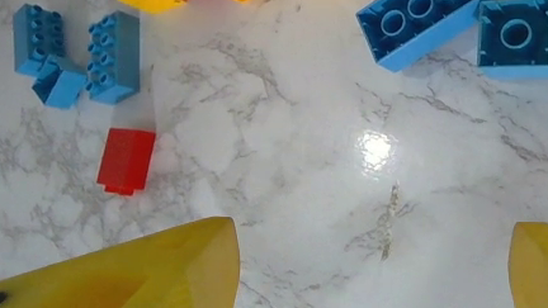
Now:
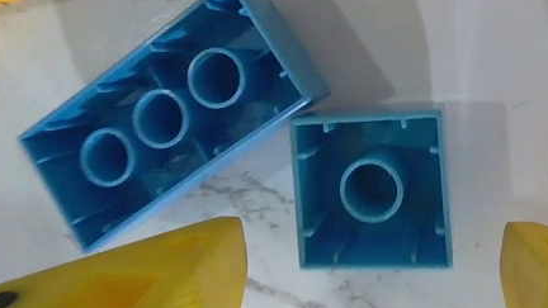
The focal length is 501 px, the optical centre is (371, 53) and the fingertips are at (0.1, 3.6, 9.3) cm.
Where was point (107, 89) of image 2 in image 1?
out of view
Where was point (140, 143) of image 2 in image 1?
[409, 16]
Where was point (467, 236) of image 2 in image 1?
out of view
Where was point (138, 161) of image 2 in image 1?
[406, 24]
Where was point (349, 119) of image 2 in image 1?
[509, 2]
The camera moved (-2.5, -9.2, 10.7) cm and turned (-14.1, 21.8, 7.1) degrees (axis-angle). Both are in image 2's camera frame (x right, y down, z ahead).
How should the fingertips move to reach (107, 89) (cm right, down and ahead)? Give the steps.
In image 1: out of view, so can't triangulate
Depth ≈ 11.2 cm
Right of the camera = (x − centre x) × depth ÷ focal length = (107 − 371) × 11.2 ÷ 501 = -5.9 cm
Down from the camera = (y − centre y) × depth ÷ focal length = (89 − 53) × 11.2 ÷ 501 = 0.8 cm
From the fingertips = (right, down, depth) − fingertips = (-5.9, 0.8, 11.2) − (0.1, 3.6, 9.3) = (-6.0, -2.8, 1.9) cm
If I closed now, would that point be between the fingertips? no
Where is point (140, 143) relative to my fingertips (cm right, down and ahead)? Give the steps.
In image 1: (409, 16)
Lens distortion: small
Corrected for the turn = (409, 16) rotated by (14.1, -21.8, -7.1) degrees = (196, -111)
Disparity in y = -111 − 143 = -254 px
Pixels from centre = -111 − 53 = -164 px
Depth = (focal length × move down − pixels from centre × move ahead) ÷ disparity = (501 × (-9.2) − (-164) × 10.7) ÷ (-254) = (-4609.2 − (-1754.8)) ÷ (-254) = -2854.4 ÷ (-254) = 11.2 cm
Right of the camera = (x − centre x) × depth ÷ focal length = (140 − 371) × 11.2 ÷ 501 = -5.2 cm
Down from the camera = (y − centre y) × depth ÷ focal length = (143 − 53) × 11.2 ÷ 501 = 2.0 cm
From the fingertips = (right, down, depth) − fingertips = (-5.2, 2.0, 11.2) − (0.1, 3.6, 9.3) = (-5.3, -1.6, 1.9) cm
If I closed now, would that point be between the fingertips? no
